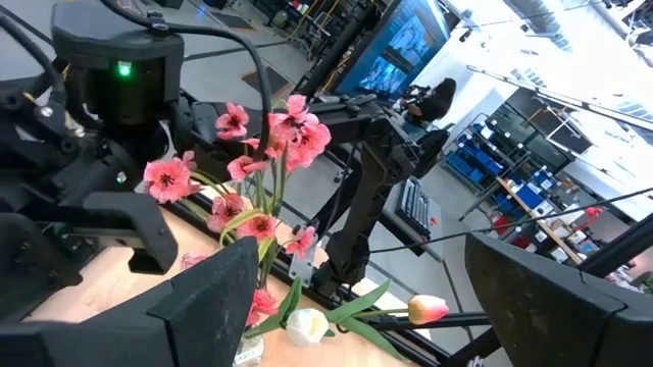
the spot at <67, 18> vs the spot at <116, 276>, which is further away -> Between the spot at <116, 276> and the spot at <67, 18>, the one that lies farther from the camera is the spot at <116, 276>.
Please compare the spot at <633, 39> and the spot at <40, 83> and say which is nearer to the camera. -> Comparing the spot at <633, 39> and the spot at <40, 83>, the smaller distance from the camera belongs to the spot at <40, 83>.
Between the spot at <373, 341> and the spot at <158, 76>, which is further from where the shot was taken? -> Comparing the spot at <373, 341> and the spot at <158, 76>, the more distant object is the spot at <373, 341>.
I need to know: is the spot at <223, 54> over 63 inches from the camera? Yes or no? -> yes
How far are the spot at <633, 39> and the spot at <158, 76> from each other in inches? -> The 3D distance between the spot at <633, 39> and the spot at <158, 76> comes to 168.2 inches.
